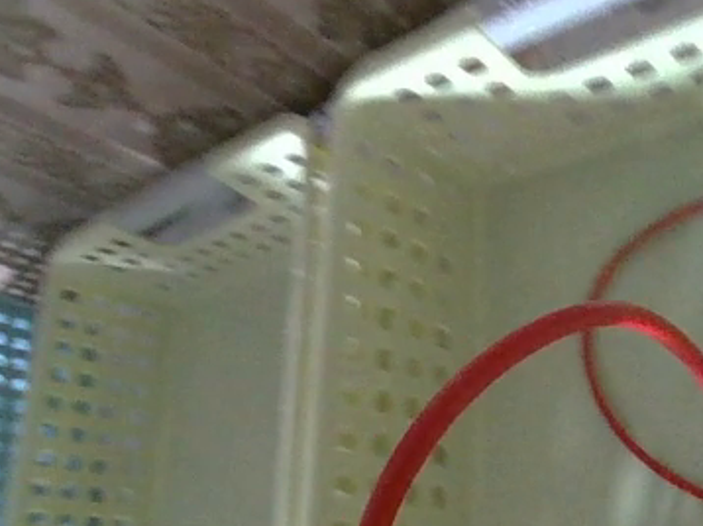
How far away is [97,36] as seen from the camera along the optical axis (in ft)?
1.28

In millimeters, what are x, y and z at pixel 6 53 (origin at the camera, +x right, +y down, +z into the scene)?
(-177, -107, 394)

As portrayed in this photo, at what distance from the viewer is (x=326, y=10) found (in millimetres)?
393

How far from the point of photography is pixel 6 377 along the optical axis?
46.5 centimetres

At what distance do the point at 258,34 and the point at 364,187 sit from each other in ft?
0.52

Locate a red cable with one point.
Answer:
(544, 334)

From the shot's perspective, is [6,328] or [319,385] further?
[6,328]

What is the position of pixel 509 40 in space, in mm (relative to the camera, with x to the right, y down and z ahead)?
(51, -71, 247)

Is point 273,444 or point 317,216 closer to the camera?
point 317,216

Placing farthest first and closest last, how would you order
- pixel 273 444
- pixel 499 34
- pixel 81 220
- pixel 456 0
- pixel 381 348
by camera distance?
pixel 81 220
pixel 456 0
pixel 273 444
pixel 381 348
pixel 499 34

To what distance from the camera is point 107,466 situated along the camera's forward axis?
0.41 metres

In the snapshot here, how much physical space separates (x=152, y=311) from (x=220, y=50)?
0.517 feet

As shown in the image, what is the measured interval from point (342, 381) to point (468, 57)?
116 millimetres

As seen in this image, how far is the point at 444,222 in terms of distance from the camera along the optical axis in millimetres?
315

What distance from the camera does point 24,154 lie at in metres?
0.46

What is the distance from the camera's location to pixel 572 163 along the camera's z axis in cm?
29.9

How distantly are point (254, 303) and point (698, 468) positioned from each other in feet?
0.80

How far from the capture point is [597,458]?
25.8cm
